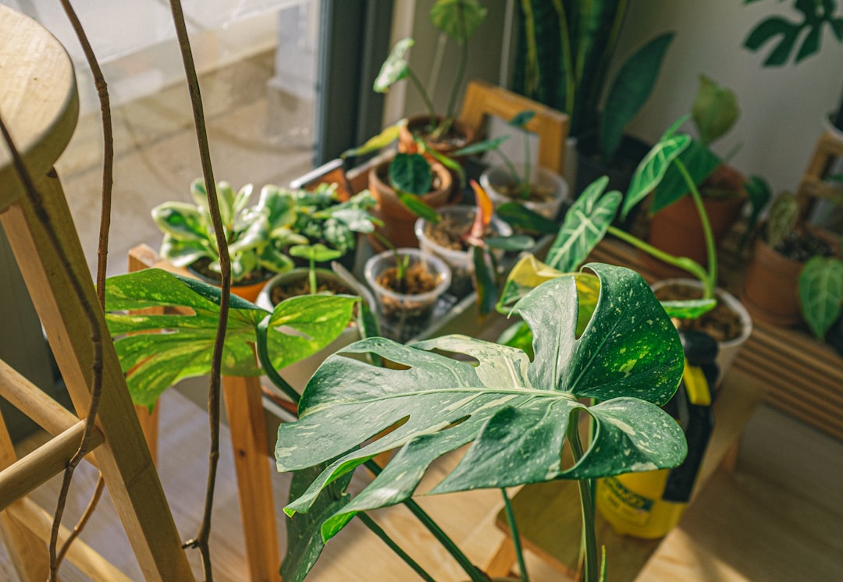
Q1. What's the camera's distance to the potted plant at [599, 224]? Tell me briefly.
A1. In camera coordinates, the potted plant at [599, 224] has a depth of 114.9 centimeters.

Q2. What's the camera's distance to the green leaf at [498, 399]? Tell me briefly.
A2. In camera coordinates, the green leaf at [498, 399] has a depth of 76.3 centimeters.

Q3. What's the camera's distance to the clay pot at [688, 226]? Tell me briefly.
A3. In camera coordinates, the clay pot at [688, 226] has a depth of 159.0 centimeters.

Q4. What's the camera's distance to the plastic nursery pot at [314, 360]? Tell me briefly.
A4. In camera coordinates, the plastic nursery pot at [314, 360] has a depth of 114.9 centimeters.

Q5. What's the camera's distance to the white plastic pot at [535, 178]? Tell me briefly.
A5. In camera coordinates, the white plastic pot at [535, 178] has a depth of 151.7 centimeters.

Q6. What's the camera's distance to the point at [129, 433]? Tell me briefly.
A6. In camera coordinates, the point at [129, 433] has a depth of 79.4 centimeters.

